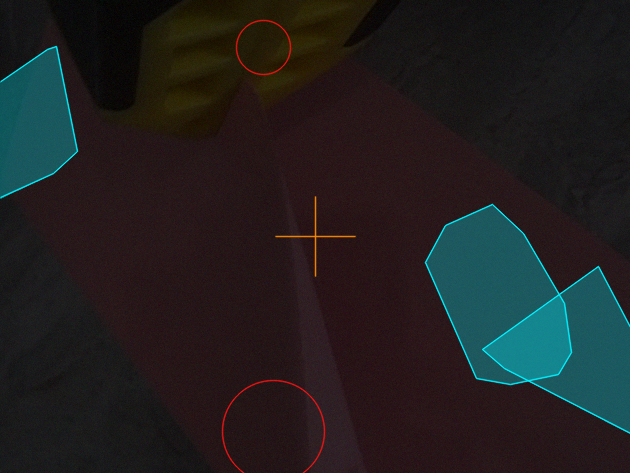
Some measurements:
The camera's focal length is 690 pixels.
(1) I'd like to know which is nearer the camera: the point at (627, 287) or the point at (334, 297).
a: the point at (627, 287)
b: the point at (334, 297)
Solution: a: the point at (627, 287)
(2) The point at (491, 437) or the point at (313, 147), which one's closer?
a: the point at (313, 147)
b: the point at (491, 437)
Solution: b: the point at (491, 437)
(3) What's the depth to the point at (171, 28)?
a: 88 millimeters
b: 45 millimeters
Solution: a: 88 millimeters
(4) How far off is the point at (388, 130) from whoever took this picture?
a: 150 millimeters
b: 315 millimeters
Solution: a: 150 millimeters
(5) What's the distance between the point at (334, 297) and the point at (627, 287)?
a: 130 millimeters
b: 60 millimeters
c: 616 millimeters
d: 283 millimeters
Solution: b: 60 millimeters
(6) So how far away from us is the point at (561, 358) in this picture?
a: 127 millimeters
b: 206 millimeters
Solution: a: 127 millimeters
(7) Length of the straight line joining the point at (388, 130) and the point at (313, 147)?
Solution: 19 millimeters
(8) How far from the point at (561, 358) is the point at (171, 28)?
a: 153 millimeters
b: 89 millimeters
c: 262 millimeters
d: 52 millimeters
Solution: b: 89 millimeters
